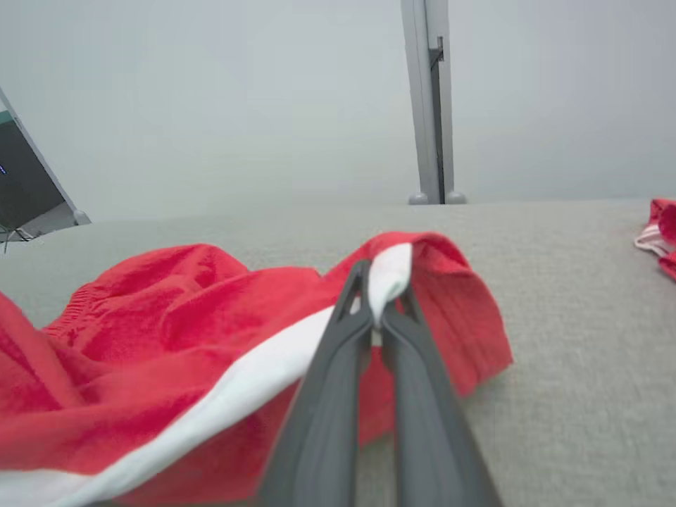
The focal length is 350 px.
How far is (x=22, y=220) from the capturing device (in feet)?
6.005

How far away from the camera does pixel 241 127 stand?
0.703m

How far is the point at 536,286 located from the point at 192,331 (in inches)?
8.62

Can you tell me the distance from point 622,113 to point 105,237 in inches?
29.50

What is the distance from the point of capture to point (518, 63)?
472 mm

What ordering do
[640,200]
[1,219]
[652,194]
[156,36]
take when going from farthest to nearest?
[1,219]
[156,36]
[652,194]
[640,200]

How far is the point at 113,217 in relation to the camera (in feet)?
3.284

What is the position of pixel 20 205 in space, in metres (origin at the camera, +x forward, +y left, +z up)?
(1.828, 1.565, 0.239)

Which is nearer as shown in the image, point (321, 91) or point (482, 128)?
point (482, 128)

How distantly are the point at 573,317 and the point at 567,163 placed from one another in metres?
0.455

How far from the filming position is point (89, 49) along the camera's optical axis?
720mm

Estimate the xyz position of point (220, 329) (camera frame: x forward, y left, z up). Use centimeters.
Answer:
(21.0, 6.8, -4.4)

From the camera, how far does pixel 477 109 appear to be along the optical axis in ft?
1.737

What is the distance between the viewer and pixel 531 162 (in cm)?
54.3

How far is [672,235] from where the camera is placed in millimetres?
195

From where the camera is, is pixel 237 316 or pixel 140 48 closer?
pixel 237 316

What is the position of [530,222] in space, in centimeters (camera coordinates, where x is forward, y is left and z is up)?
(28.4, -16.9, 2.8)

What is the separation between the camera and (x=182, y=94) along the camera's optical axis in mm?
706

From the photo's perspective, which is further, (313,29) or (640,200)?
(313,29)

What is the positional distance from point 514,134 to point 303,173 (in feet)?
1.329

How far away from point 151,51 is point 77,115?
29.6cm

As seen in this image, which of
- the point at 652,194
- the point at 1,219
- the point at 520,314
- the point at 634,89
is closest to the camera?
the point at 520,314

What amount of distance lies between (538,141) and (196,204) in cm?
75.4
